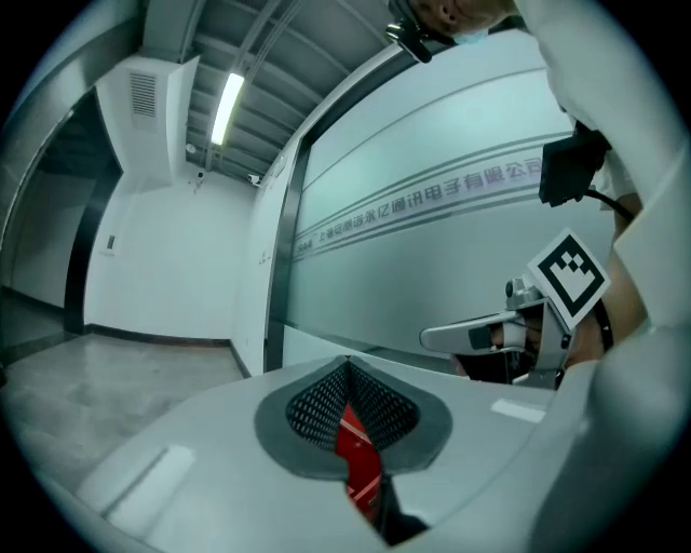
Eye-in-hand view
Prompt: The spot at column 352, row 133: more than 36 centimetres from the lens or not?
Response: Yep.

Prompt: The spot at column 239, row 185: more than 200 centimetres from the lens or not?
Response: Yep.

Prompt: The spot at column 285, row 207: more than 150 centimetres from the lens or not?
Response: Nope.

